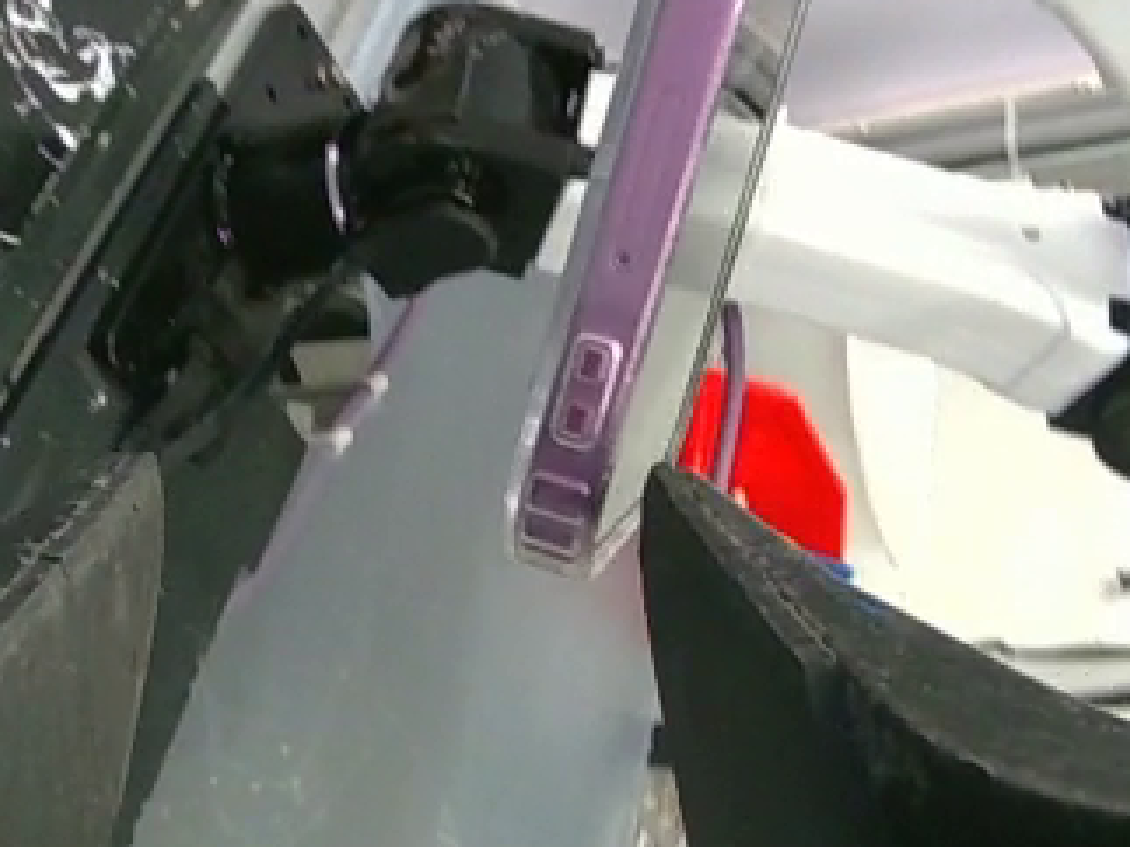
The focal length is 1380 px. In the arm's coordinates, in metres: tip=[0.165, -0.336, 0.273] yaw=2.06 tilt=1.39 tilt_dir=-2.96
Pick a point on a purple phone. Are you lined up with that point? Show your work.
Purple phone: pixel (624, 355)
Going straight down, the gripper lands at: (398, 489)
Gap right in the image ~ 0.000 m
Gap up in the image ~ 0.011 m
Image right, in the arm's axes = (cos(yaw), sin(yaw)) = (cos(2.06), sin(2.06)) = (-0.470, 0.883)
Image up, in the arm's axes = (-sin(yaw), cos(yaw)) = (-0.883, -0.470)
Move = gap right * image right + gap up * image up = 0.000 * (-0.470, 0.883) + 0.011 * (-0.883, -0.470) = (-0.010, -0.005) m
New position = tip + move = (0.165, -0.336) + (-0.010, -0.005) = (0.155, -0.341) m
Distance to move = sqrt((-0.010)**2 + (-0.005)**2) = 0.011 m
Lined up (within 0.02 m)? 0.011 < 0.02, so yes
